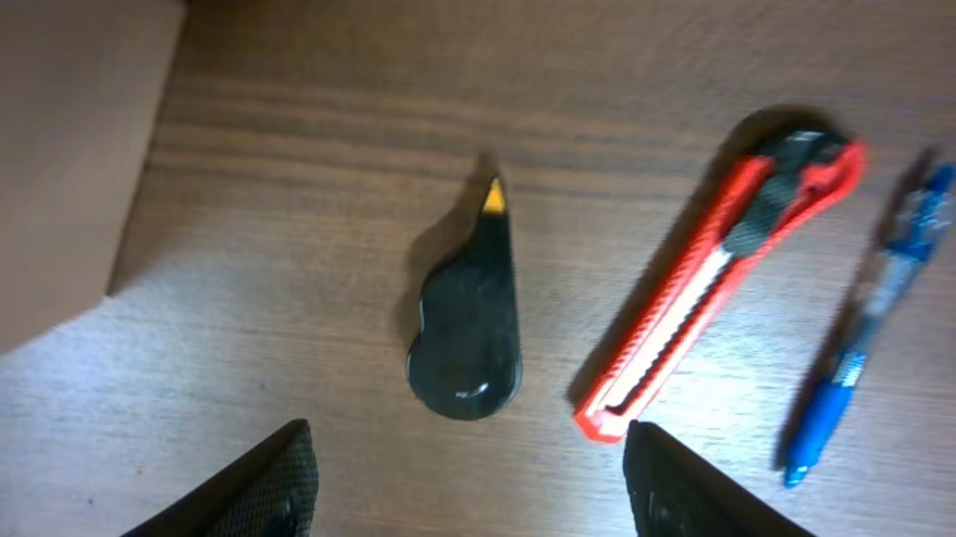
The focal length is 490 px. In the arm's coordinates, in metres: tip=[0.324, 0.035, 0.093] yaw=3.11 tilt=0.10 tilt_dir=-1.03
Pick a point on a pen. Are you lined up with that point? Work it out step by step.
Pen: at (898, 261)
Spot straight below the gripper: (487, 278)
Error right in the image ≈ 0.150 m
Error up in the image ≈ 0.008 m
Image right, in the arm's axes = (cos(yaw), sin(yaw)) = (cos(3.11), sin(3.11)) = (-1.000, 0.032)
Image up, in the arm's axes = (-sin(yaw), cos(yaw)) = (-0.032, -1.000)
Move = error right × image right + error up × image up = 0.150 × (-1.000, 0.032) + 0.008 × (-0.032, -1.000) = (-0.150, -0.003) m
Goal = tip + move = (0.324, 0.035) + (-0.150, -0.003) = (0.174, 0.032) m
Distance to move = √((-0.150)² + (-0.003)²) = 0.150 m
Lined up (within 0.02 m)? 0.150 ≥ 0.02, so no
